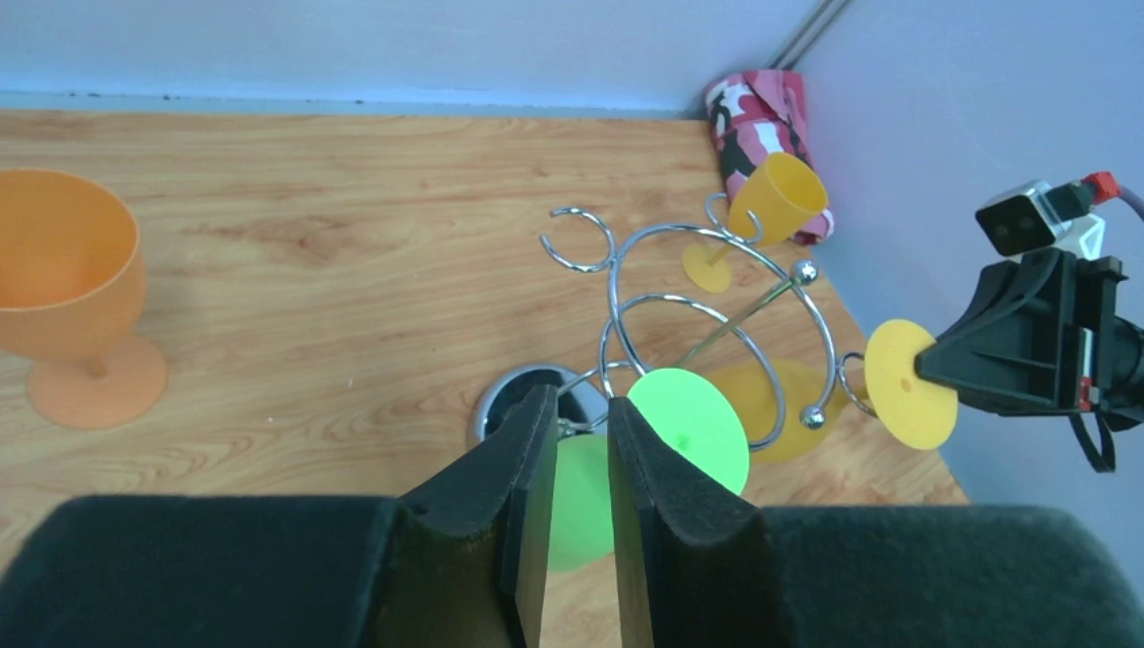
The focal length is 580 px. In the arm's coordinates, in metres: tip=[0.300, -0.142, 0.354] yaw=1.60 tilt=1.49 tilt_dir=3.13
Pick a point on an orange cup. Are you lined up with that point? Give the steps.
Orange cup: pixel (73, 276)
Going straight down, the gripper lands at: (384, 604)
Offset right in the picture ≈ -0.222 m
Offset up in the picture ≈ 0.143 m
Picture right, in the arm's axes = (cos(yaw), sin(yaw)) = (cos(1.60), sin(1.60)) = (-0.029, 1.000)
Picture up, in the arm's axes = (-sin(yaw), cos(yaw)) = (-1.000, -0.029)
Move = offset right · picture right + offset up · picture up = -0.222 · (-0.029, 1.000) + 0.143 · (-1.000, -0.029) = (-0.137, -0.226) m
New position = tip + move = (0.300, -0.142) + (-0.137, -0.226) = (0.163, -0.368) m
Length of the move = √((-0.137)² + (-0.226)²) = 0.264 m
Lined up (within 0.02 m)? 0.264 ≥ 0.02, so no
